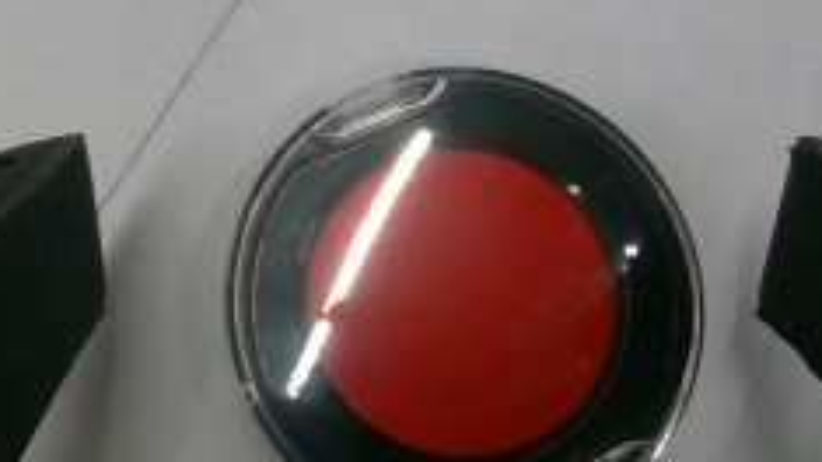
Input: What does the round red-centred disc measure across?
Output: approx. 4.0 cm
